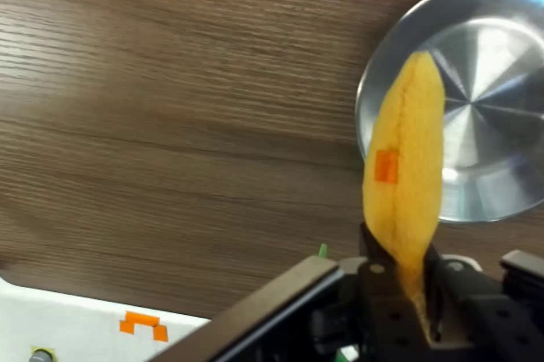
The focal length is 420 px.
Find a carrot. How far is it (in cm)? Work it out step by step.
Location: (405, 160)
Opposite edges: (363, 180), (442, 183)
Apparent span = sqrt((442 - 363)**2 + (183 - 180)**2) = 79 px
True span ~ 2.7 cm
Distance = focal length * true span / apparent span = 420 * 2.7 / 79 = 14.4 cm
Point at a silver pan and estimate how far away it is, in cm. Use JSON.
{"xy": [513, 177], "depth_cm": 26.8}
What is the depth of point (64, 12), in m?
0.25
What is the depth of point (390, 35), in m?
0.23
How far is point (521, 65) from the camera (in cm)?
23.8
